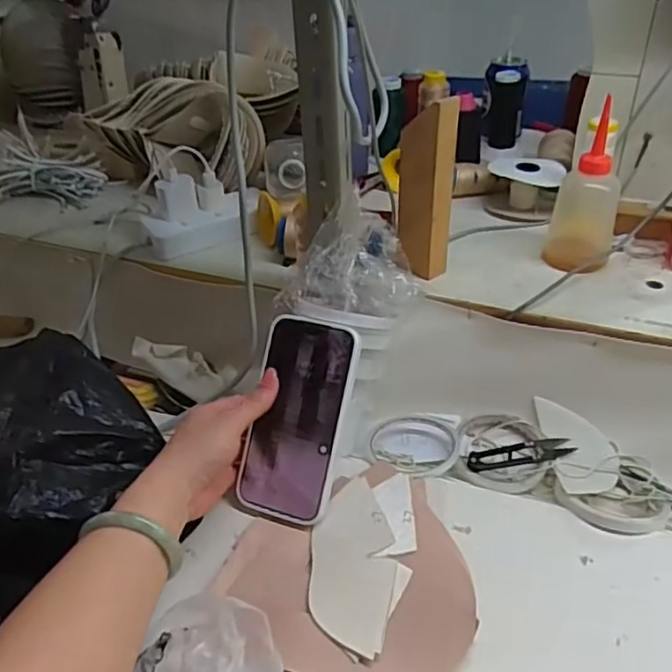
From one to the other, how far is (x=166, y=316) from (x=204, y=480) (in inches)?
12.94

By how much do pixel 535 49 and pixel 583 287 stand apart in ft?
5.518

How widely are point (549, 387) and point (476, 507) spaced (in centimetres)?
15.3

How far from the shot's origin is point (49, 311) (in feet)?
2.685

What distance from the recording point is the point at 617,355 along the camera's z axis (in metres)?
0.589

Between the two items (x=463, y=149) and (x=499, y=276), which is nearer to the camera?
(x=499, y=276)

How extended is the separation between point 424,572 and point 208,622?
0.522 feet

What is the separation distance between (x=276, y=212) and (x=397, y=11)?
1719 millimetres

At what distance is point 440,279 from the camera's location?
0.658 meters

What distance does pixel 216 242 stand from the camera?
75.8cm

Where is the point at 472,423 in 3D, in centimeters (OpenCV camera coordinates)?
(13.8, 8.8, 63.8)

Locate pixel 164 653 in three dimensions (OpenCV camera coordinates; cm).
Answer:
(-10.7, 19.8, 39.6)

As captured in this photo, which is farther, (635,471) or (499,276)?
(499,276)

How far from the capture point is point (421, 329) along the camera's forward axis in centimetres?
63.3

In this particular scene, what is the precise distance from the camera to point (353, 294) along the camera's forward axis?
21.32 inches

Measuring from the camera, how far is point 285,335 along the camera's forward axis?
1.786 feet

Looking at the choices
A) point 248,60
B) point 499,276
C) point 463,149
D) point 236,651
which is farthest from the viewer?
point 248,60

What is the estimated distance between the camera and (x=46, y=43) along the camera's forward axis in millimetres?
1071

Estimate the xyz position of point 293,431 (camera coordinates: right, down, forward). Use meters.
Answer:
(-0.036, 0.080, 0.534)

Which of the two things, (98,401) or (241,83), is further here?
(241,83)

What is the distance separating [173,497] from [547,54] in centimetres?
202.0

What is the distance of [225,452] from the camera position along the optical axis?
480 mm

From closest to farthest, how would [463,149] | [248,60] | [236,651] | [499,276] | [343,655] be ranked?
[236,651], [343,655], [499,276], [463,149], [248,60]
